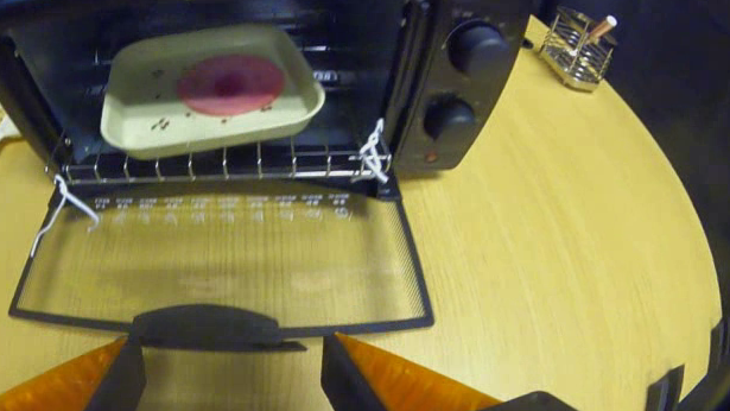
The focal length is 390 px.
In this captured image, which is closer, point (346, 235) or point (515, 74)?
point (346, 235)

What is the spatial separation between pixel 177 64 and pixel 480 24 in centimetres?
22.9

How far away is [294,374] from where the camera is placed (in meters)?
0.23

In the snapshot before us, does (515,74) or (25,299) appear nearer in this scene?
(25,299)

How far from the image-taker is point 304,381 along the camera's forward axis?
8.76 inches

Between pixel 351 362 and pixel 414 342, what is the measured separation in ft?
0.44

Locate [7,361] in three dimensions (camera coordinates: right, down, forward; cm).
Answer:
(-23.4, 13.8, 16.5)

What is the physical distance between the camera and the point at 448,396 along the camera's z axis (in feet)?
0.35

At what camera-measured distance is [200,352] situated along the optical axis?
0.22 m

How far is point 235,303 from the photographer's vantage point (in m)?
0.24

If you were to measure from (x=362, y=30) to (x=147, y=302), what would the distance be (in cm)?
28.4

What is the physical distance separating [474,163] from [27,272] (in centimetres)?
40.3

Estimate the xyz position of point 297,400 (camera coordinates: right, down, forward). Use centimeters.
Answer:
(-3.1, 14.0, 21.4)

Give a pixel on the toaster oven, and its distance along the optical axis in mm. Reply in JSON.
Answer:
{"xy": [239, 68], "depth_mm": 270}

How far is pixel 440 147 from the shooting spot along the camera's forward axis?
0.962ft

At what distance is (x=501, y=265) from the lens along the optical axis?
299 mm

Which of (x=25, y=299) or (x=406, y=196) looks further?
(x=406, y=196)

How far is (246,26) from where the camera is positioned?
288mm

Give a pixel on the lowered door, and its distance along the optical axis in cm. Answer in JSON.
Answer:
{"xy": [221, 264], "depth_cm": 25.7}
